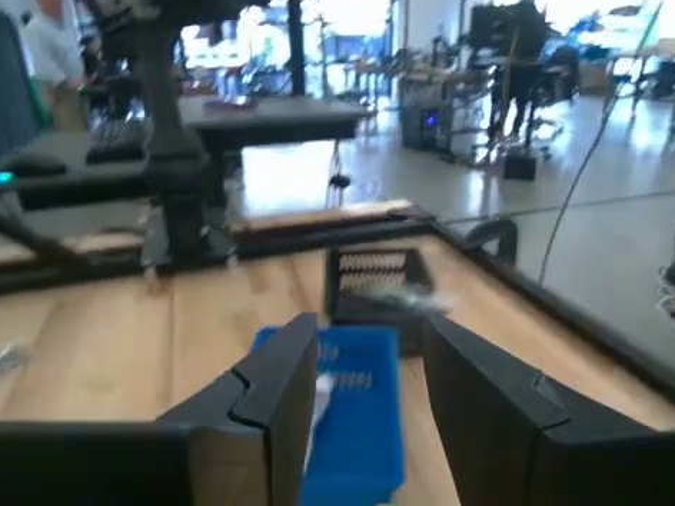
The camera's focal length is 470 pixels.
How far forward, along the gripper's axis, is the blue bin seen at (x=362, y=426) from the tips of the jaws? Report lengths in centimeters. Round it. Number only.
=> 19
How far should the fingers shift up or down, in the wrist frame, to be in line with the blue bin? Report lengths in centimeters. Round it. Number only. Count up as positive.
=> -20
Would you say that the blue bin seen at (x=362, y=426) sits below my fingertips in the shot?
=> yes
